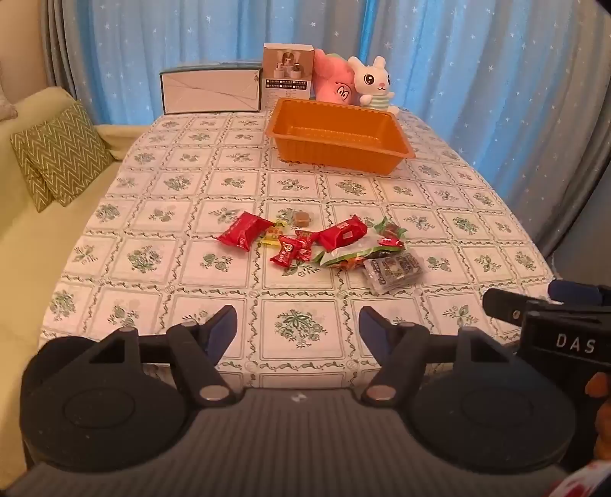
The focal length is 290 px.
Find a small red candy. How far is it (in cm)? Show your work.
Position in the image: (289, 246)
Opposite edges: (281, 266), (292, 238)
Size in pixels = √((292 - 281)² + (266 - 238)²) = 30 px
Real size ≈ 3.8 cm
Depth = focal length × real size / size in pixels = 290 × 3.8 / 30 = 36.7 cm
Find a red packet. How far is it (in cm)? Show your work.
Position in the image: (244, 230)
Opposite edges: (231, 246), (257, 216)
Size in pixels = √((257 - 231)² + (246 - 216)²) = 40 px
Real size ≈ 5.1 cm
Depth = focal length × real size / size in pixels = 290 × 5.1 / 40 = 37.0 cm
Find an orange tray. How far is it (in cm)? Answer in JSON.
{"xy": [327, 145], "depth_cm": 48.1}
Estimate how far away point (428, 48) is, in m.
0.765
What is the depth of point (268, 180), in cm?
48.7
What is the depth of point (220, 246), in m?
0.370
